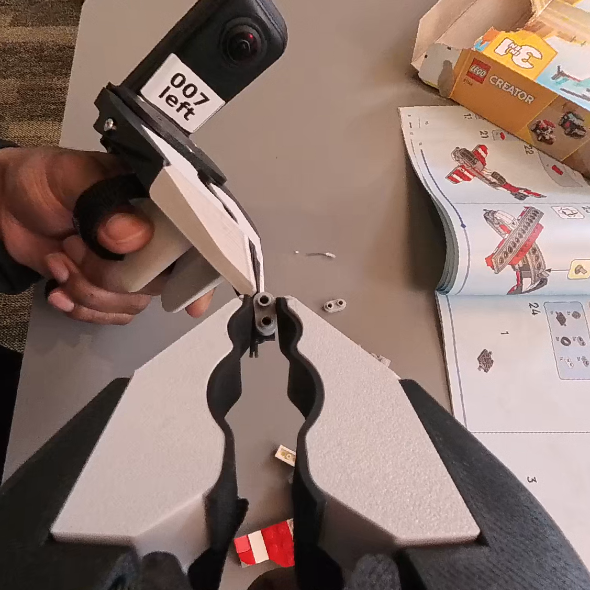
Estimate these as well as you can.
> Can you tell if the open instruction booklet at (528, 271) is more than 10 centimeters away from the camera? Reply YES or NO.
YES
> Estimate the distance from the camera to the surface at (401, 491). (Unit: cm) No need to be exact. Just the number.
7
> What's the z-distance of the surface at (515, 262) from the camera in cm? No need to be exact. Just the number.
28
> Depth to the surface at (398, 132), please. (Unit: cm) No need to be exact. Just the number.
38
> Which one is farther, camera-wise: the surface at (337, 414) or the surface at (132, 268)?
surface at (132, 268)
